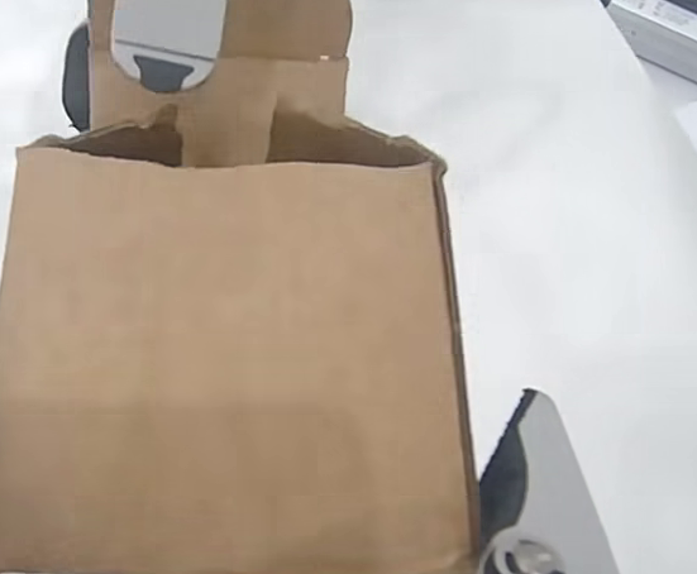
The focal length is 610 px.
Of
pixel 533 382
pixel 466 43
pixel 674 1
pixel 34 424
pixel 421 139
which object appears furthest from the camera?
pixel 674 1

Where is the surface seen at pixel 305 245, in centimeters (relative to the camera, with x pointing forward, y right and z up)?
(10.1, -0.7, 0.7)

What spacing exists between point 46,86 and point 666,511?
25.1 centimetres

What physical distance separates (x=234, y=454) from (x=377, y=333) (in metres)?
0.030

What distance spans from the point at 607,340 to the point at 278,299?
15.2cm

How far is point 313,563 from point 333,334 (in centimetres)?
3.5

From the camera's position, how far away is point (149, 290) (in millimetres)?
96

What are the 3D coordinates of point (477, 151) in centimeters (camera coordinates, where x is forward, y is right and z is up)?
(24.3, 4.5, 4.9)

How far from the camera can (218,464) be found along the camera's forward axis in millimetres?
89

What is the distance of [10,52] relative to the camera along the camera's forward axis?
0.221 meters

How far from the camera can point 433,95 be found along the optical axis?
0.823 feet

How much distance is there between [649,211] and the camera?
246 mm

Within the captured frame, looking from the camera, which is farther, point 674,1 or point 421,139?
point 674,1

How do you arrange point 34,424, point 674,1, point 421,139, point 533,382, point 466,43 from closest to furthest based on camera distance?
point 34,424 < point 533,382 < point 421,139 < point 466,43 < point 674,1

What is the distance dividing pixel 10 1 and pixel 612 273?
0.817 feet

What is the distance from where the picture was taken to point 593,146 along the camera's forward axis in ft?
0.837

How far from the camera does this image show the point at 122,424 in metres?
0.088

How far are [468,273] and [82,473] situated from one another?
15.8cm

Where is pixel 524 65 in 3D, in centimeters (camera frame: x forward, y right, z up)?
(26.8, 6.7, 8.6)

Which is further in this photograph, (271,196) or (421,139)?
(421,139)

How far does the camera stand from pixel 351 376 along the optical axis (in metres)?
0.097

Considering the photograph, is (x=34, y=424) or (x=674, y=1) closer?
(x=34, y=424)

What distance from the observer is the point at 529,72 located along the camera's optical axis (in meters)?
0.266
